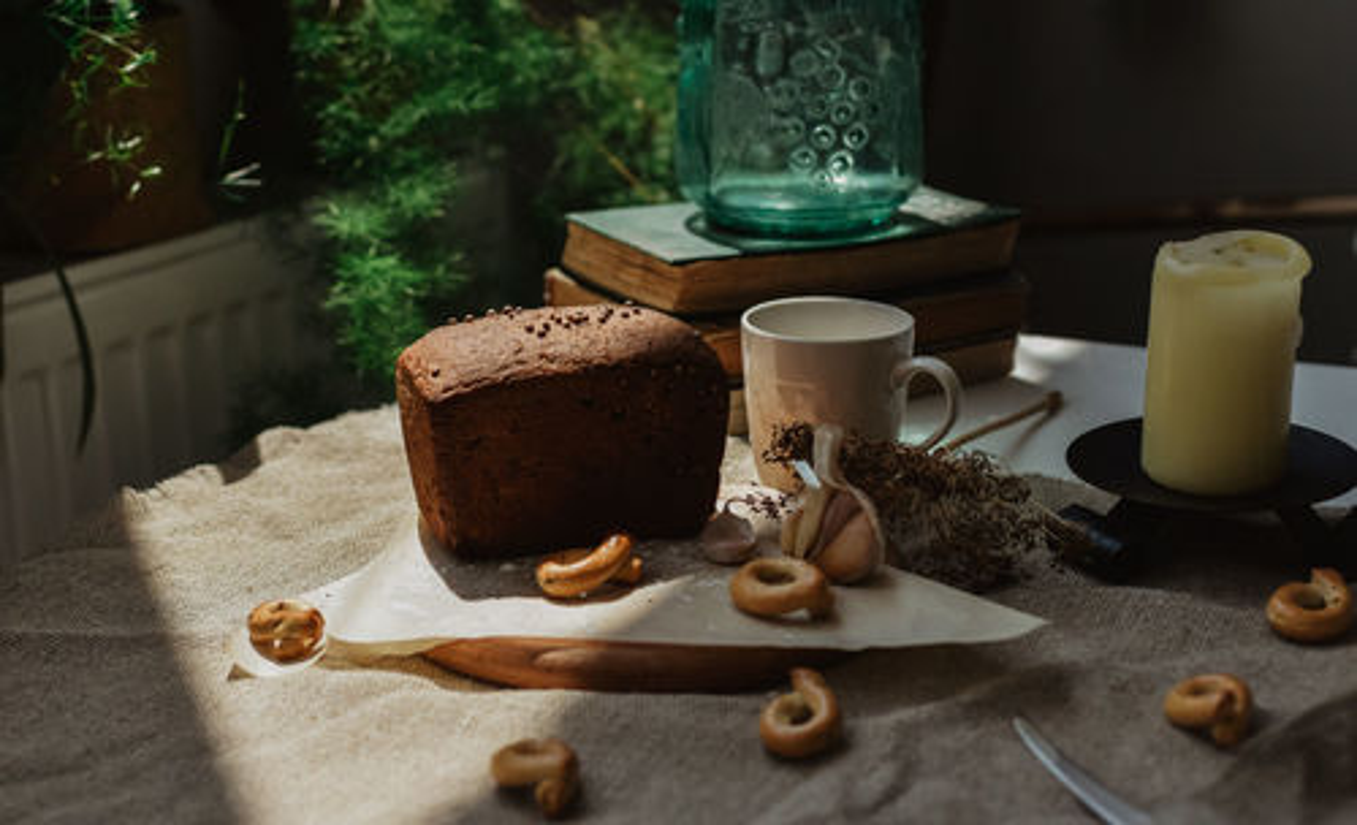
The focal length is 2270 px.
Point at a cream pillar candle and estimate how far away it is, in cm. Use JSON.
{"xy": [1222, 362], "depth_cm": 103.8}
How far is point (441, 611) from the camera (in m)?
1.02
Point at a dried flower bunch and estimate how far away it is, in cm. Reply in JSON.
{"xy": [937, 508], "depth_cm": 105.3}
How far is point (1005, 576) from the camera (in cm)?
107.2
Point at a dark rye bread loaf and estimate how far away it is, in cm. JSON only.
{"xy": [563, 427], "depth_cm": 106.5}
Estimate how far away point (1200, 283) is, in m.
1.03
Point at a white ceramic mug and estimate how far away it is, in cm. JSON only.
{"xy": [831, 370], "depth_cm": 112.4}
